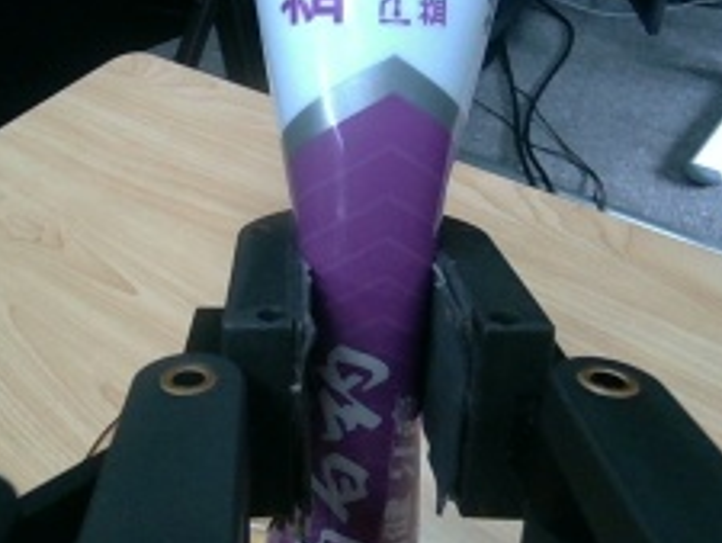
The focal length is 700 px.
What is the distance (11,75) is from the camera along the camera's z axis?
1.01 meters

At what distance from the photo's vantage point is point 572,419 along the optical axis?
69 mm

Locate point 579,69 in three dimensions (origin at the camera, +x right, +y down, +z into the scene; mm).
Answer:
(473, -446, 1567)

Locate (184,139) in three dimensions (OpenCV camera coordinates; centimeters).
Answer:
(-12.8, -9.5, 49.0)

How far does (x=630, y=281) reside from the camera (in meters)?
0.38

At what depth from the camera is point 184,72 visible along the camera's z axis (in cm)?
55.7

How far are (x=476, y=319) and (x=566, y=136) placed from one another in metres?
1.41

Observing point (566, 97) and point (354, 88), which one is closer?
point (354, 88)

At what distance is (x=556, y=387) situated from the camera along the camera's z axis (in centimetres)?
7.3

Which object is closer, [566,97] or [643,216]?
[643,216]

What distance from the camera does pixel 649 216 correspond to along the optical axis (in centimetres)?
123.7

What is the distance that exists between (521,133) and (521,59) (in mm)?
292

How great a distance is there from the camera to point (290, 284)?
0.264 feet

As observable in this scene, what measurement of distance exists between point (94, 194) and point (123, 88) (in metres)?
0.14

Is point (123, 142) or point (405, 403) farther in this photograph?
point (123, 142)

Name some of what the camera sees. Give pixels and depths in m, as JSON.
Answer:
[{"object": "tube", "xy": [373, 223], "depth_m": 0.079}]

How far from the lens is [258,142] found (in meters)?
0.48
